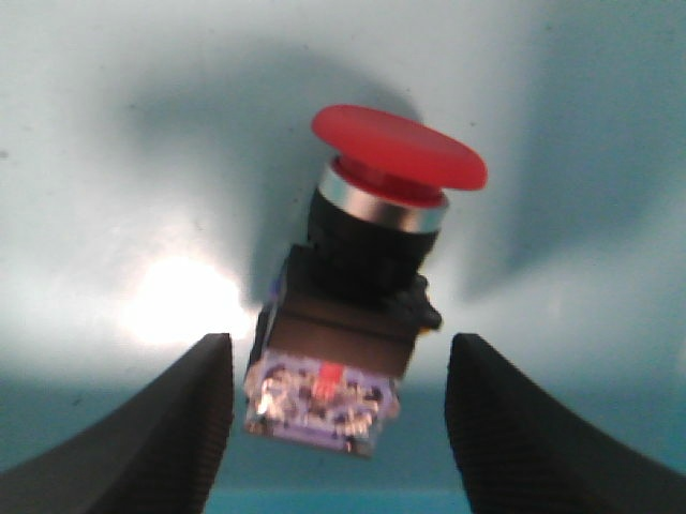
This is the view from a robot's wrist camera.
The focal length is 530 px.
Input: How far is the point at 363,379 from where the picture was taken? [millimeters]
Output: about 127 millimeters
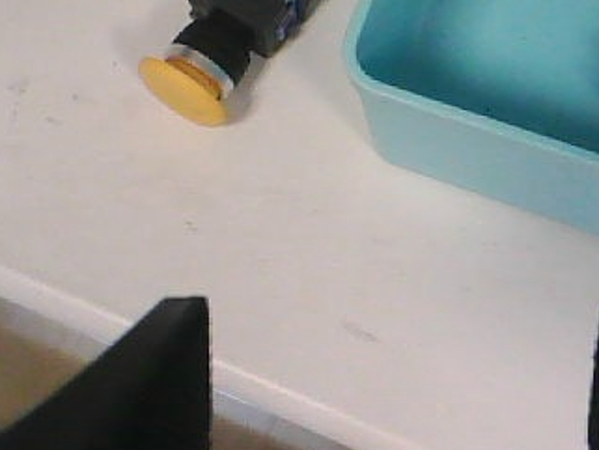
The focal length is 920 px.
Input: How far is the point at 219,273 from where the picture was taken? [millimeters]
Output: about 363 millimeters
